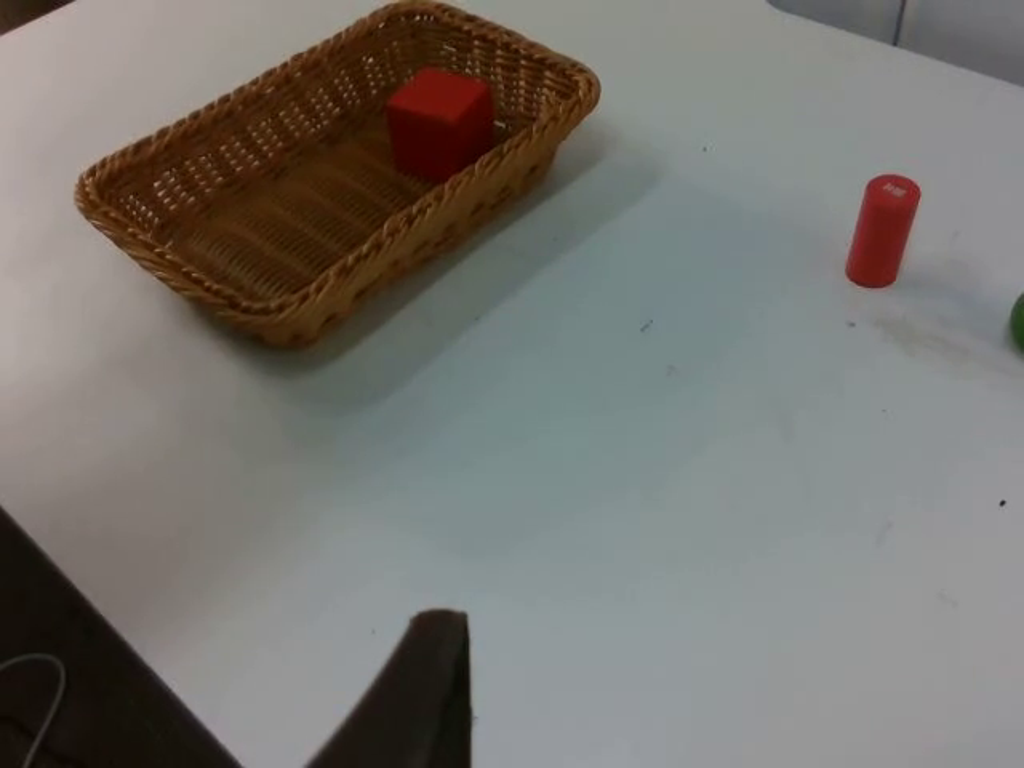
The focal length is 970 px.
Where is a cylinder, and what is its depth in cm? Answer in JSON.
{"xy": [880, 232], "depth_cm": 54.0}
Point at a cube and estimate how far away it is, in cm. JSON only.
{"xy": [436, 120], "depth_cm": 59.9}
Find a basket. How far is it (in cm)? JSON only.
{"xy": [440, 221], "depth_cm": 57.6}
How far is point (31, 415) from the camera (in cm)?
54.6
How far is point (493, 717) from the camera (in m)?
0.412
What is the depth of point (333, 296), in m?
0.529
